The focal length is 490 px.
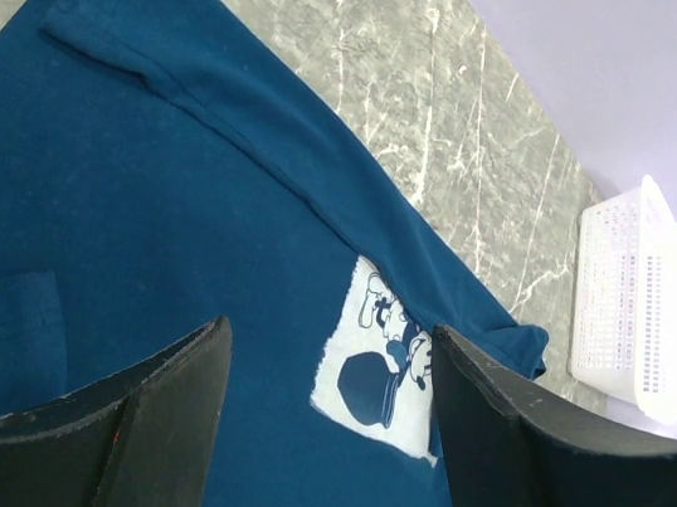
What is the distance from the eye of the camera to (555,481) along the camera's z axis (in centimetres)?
5.8

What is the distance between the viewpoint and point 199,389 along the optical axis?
0.390ft

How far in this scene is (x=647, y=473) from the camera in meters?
0.042

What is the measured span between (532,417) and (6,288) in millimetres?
234

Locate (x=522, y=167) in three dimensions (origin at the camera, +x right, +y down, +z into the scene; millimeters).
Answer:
(246, -114, 654)

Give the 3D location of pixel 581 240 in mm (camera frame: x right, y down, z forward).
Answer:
(390, -20, 779)

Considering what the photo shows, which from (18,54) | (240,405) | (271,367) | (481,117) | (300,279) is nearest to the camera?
(18,54)

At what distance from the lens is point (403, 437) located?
0.428 meters

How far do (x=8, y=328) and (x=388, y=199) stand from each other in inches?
11.66

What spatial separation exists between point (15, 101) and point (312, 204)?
7.55 inches

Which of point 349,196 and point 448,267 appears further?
point 448,267

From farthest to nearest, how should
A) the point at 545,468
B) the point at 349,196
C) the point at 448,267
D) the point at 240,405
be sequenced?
1. the point at 448,267
2. the point at 349,196
3. the point at 240,405
4. the point at 545,468

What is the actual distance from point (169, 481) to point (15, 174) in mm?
198

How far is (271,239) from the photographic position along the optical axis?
34.2cm

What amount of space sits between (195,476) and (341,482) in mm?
283

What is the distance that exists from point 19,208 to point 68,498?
21.2 centimetres

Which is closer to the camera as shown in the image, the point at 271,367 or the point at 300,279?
the point at 271,367

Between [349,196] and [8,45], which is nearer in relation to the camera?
[8,45]

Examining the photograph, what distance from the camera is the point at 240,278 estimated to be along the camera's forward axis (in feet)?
1.054

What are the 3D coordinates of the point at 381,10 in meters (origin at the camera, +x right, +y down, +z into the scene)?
(0.040, -0.221, 0.455)

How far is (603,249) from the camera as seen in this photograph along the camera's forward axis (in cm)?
74.2

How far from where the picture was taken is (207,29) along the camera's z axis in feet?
1.024

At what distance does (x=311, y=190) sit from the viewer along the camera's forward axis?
371 mm
